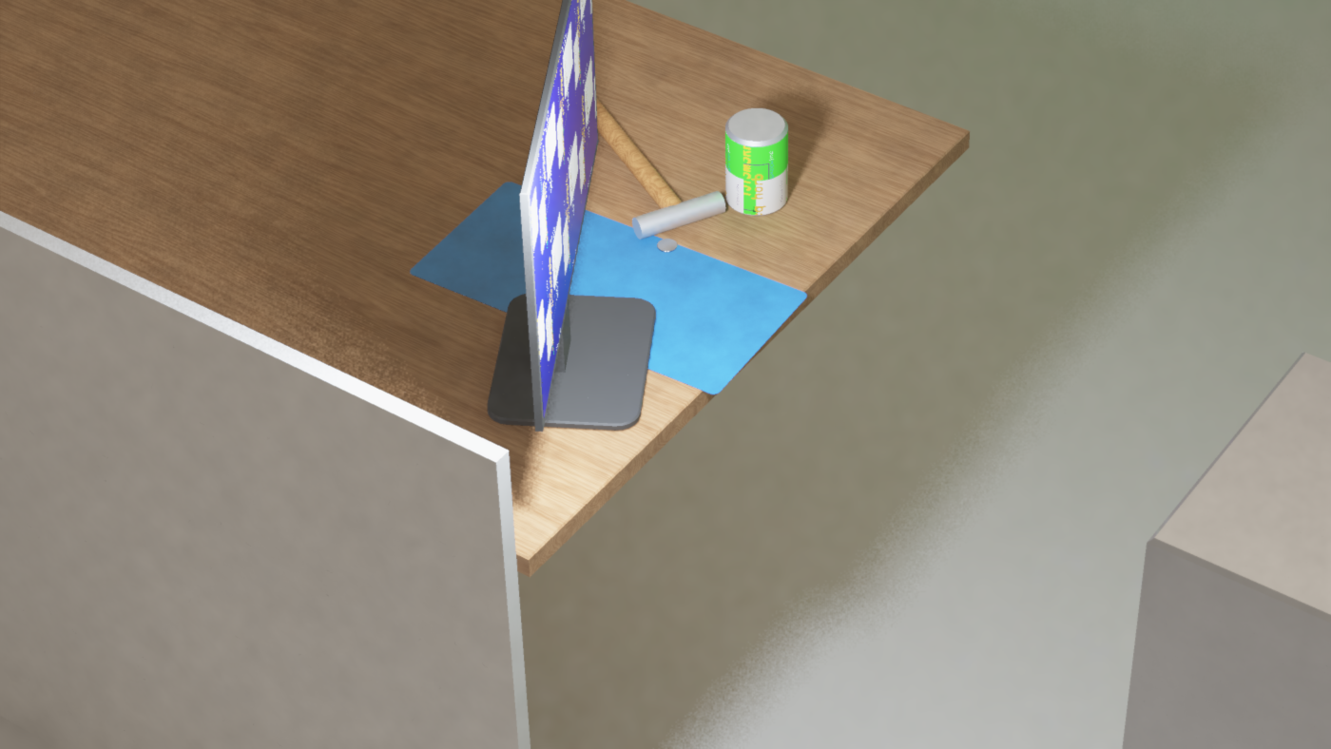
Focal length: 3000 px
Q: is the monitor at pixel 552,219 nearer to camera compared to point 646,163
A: Yep.
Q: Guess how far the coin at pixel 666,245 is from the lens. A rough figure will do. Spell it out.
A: Twelve feet.
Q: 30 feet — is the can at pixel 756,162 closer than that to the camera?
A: Yep.
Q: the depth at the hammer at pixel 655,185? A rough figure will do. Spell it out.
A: Twelve feet.
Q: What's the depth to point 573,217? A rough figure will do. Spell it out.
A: Eleven feet.
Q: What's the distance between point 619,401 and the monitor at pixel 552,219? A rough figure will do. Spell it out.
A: One foot.
